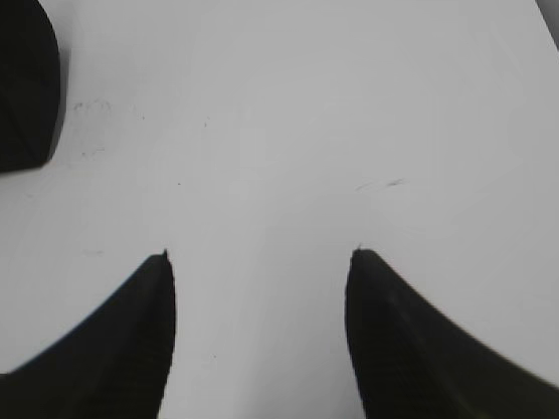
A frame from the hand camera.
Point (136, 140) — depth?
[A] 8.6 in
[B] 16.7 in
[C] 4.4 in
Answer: B
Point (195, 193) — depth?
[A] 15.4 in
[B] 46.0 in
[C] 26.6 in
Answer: A
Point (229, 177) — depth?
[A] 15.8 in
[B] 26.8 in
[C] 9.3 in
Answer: A
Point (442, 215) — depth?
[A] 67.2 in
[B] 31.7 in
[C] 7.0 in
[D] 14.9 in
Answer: D
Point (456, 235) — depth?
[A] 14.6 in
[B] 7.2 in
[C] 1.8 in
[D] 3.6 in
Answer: A
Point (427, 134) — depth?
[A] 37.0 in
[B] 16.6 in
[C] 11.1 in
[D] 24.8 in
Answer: B
